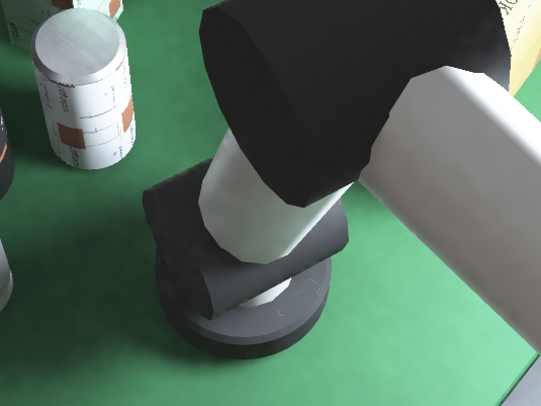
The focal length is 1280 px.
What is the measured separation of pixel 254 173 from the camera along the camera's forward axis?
0.667 metres

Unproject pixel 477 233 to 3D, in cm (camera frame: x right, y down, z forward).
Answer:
(8.7, 1.3, 53.4)

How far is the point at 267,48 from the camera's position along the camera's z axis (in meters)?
0.521

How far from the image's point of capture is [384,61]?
0.530 m

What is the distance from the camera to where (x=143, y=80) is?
3.387 ft

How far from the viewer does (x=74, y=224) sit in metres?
0.967

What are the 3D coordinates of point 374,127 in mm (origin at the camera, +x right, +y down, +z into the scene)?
(44, -32, 537)

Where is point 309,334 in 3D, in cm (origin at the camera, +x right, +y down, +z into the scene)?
(2.9, 9.5, 92.9)

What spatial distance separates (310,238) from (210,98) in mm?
230

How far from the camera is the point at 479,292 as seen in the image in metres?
0.556

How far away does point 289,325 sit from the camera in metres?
0.894

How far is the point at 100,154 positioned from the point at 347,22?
1.539 feet

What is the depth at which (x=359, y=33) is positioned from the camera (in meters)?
0.529

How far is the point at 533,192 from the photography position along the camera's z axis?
0.527m
